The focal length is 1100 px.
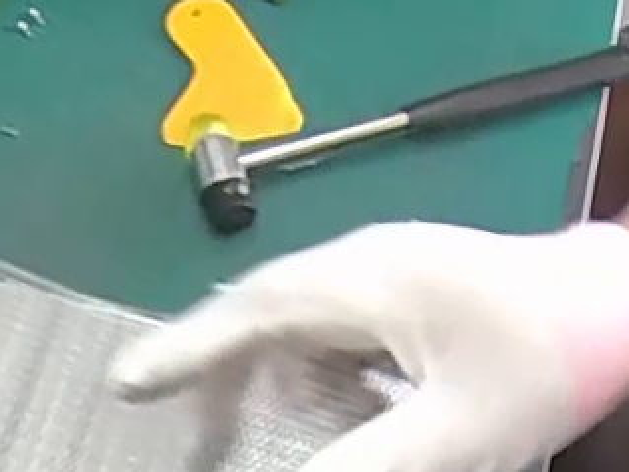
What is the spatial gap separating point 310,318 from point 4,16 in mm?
387

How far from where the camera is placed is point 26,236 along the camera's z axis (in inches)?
24.72

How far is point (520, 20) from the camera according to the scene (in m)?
1.000

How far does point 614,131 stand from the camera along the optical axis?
117.5 cm

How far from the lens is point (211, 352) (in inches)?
12.07

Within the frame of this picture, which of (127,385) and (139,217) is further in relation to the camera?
(139,217)

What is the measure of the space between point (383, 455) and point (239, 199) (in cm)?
24.3

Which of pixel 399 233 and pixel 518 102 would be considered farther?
pixel 518 102

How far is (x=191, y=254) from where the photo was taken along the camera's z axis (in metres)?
0.590

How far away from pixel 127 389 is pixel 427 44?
822 millimetres

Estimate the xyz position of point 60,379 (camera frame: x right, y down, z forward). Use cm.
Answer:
(-11.6, 6.6, 51.3)

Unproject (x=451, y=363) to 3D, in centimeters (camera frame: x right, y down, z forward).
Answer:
(3.9, 3.6, 31.4)

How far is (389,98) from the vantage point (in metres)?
1.189

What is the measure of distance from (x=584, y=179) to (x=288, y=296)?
0.322m

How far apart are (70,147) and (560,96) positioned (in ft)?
0.859

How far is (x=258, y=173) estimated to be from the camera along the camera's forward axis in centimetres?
55.3

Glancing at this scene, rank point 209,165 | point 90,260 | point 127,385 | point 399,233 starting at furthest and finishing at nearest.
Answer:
point 90,260 → point 209,165 → point 399,233 → point 127,385

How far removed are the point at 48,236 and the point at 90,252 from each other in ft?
0.084

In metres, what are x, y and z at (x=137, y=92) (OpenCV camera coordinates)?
(-0.096, -0.078, 0.602)

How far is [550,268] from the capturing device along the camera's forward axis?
0.340m

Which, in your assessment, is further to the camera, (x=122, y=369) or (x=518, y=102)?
(x=518, y=102)

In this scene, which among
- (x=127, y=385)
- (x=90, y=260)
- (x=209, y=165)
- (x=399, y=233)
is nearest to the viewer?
(x=127, y=385)

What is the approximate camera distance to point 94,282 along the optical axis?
0.626m
